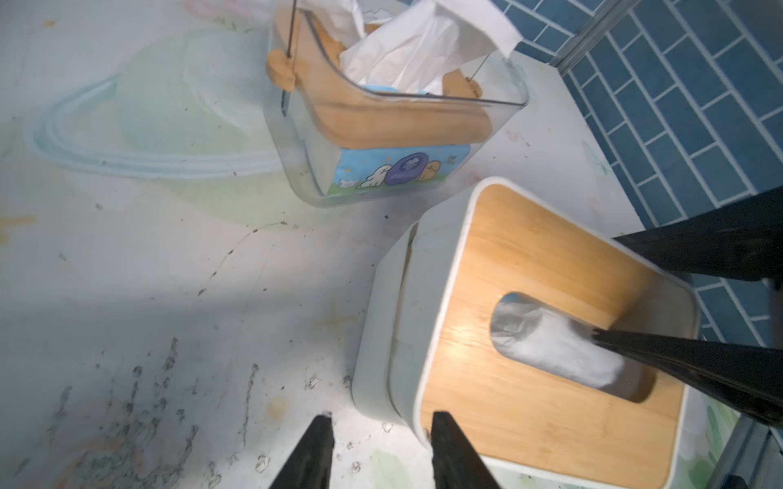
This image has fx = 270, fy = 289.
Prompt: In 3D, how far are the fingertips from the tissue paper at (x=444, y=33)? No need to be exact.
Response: 0.21m

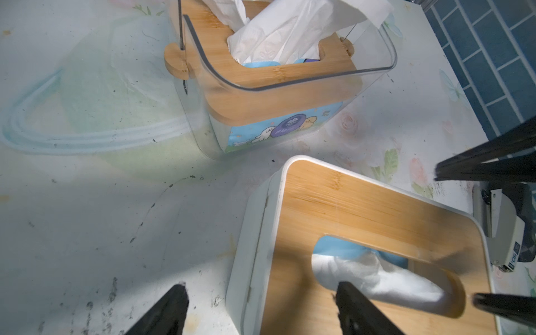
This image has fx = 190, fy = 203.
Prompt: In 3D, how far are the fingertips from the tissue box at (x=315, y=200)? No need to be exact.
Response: 0.06m

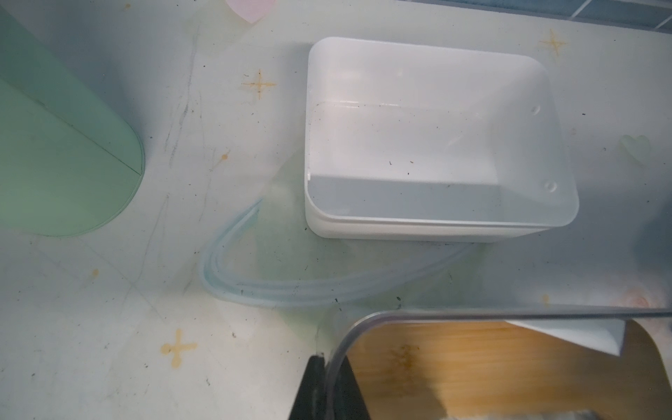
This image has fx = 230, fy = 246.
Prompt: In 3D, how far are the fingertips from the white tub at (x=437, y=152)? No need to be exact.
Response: 0.20m

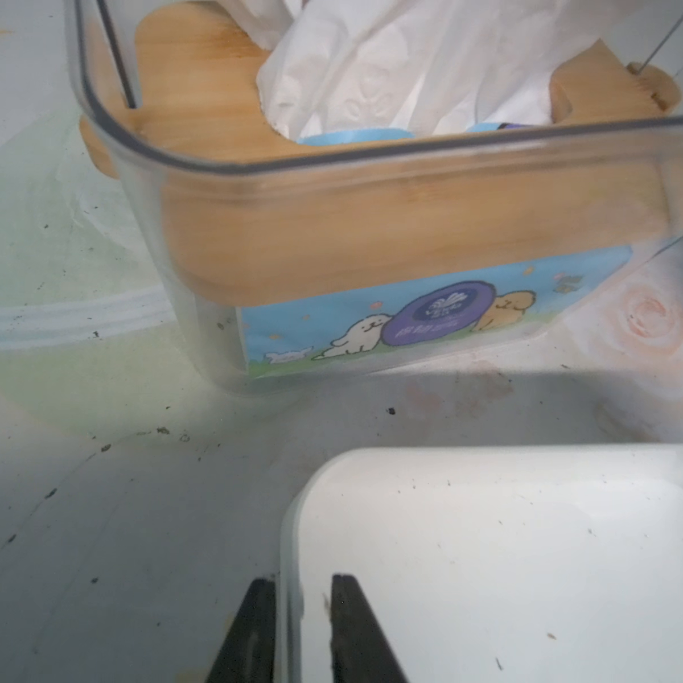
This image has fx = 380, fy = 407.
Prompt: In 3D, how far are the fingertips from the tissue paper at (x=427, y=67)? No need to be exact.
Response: 0.13m

